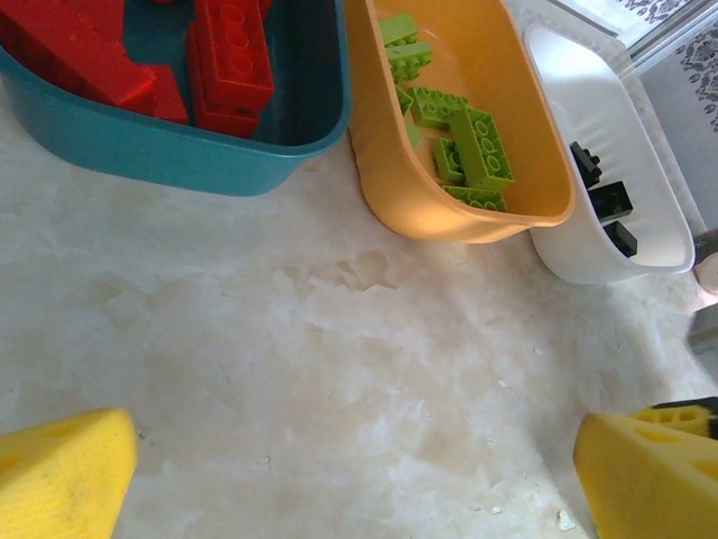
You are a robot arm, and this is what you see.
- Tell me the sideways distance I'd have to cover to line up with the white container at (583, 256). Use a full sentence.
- The side-to-side move that centers the gripper on the white container at (583, 256) is 18.1 cm to the right.
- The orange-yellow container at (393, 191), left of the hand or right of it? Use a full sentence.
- From the hand's current position, the orange-yellow container at (393, 191) is to the right.
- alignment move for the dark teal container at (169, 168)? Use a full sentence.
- To line the gripper up with the dark teal container at (169, 168), it should move 9.0 cm to the left and 2.4 cm up.
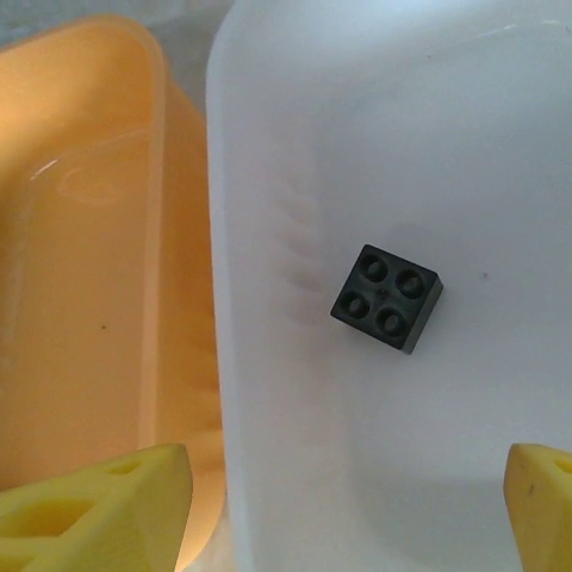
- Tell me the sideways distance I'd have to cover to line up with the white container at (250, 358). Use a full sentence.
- The side-to-side move that centers the gripper on the white container at (250, 358) is 2.9 cm to the left.
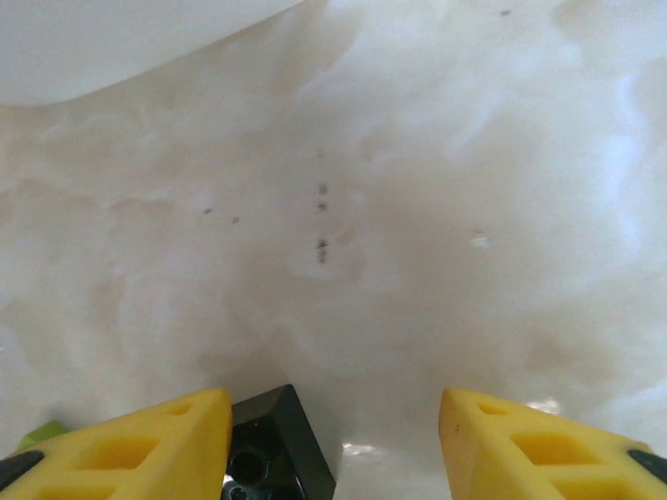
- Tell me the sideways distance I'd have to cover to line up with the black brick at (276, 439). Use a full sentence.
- The side-to-side move that centers the gripper on the black brick at (276, 439) is 1.4 cm to the left.
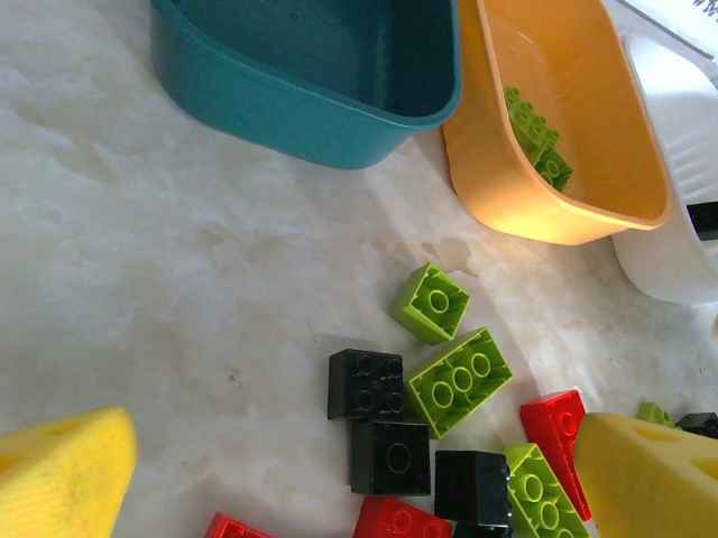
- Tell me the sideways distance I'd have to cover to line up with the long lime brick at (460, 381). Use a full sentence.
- The side-to-side move that centers the gripper on the long lime brick at (460, 381) is 5.6 cm to the right.
